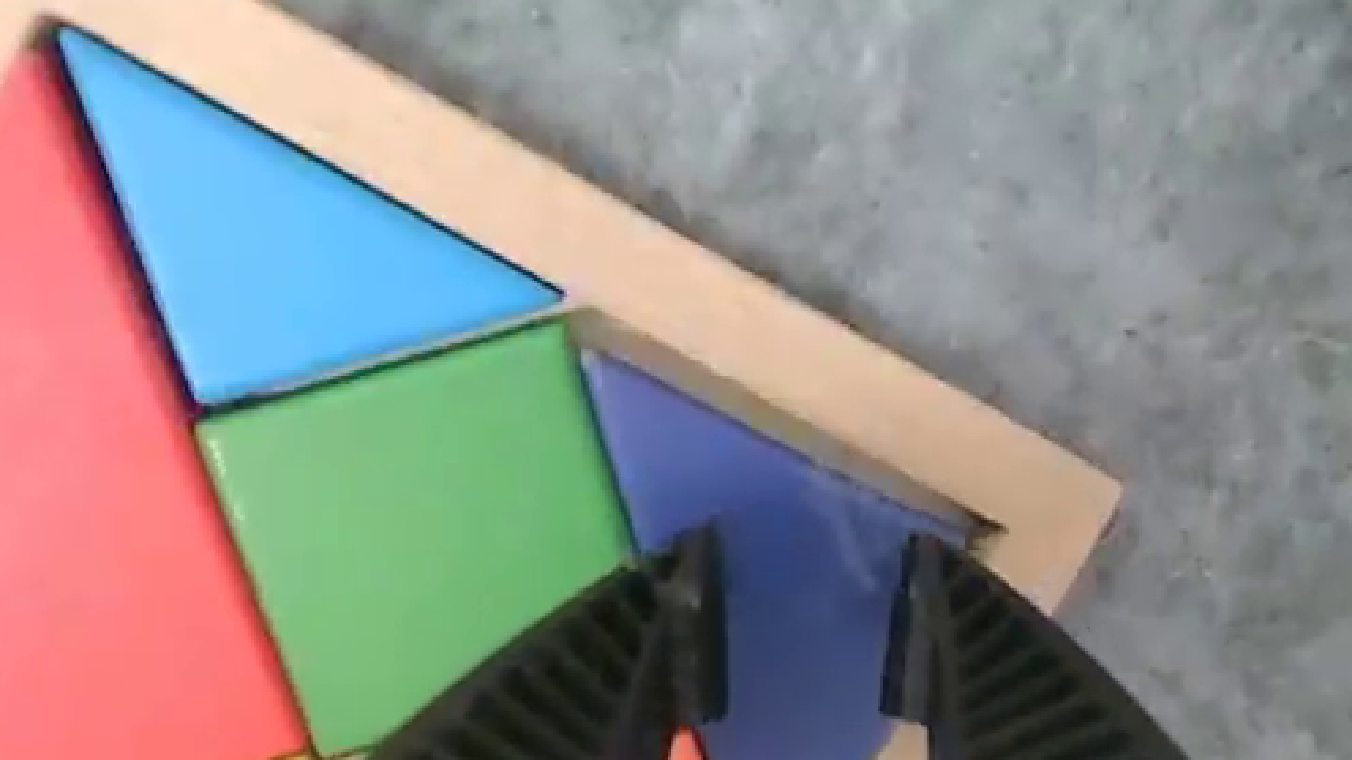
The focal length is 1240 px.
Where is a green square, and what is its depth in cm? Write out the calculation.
Position in the image: (423, 505)
Edges: (256, 591), (609, 485)
Span in pixels = √((609 − 256)² + (591 − 485)²) = 369 px
True span ≈ 3.5 cm
Depth = focal length × true span ÷ span in pixels = 1240 × 3.5 ÷ 369 = 11.8 cm
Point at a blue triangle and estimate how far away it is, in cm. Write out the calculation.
Position in the image: (290, 279)
Edges: (188, 385), (312, 158)
Span in pixels = √((312 − 188)² + (385 − 158)²) = 259 px
True span ≈ 2.4 cm
Depth = focal length × true span ÷ span in pixels = 1240 × 2.4 ÷ 259 = 11.5 cm
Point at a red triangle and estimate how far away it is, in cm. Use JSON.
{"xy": [96, 660], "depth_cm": 11.8}
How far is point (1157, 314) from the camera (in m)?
0.138
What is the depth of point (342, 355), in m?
0.117
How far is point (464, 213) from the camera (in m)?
0.117
